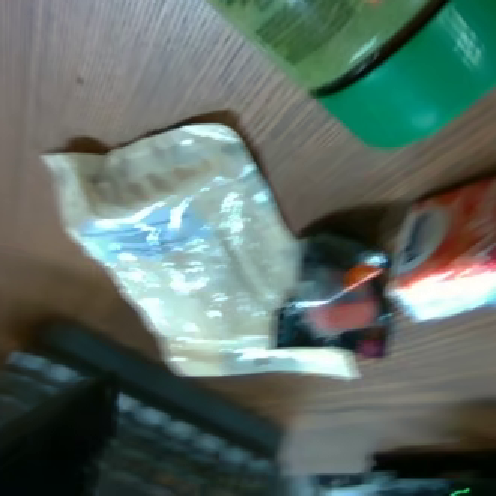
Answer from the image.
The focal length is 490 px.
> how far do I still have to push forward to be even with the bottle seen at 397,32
It's 1.4 inches.
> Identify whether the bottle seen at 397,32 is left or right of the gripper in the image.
Right, no doubt.
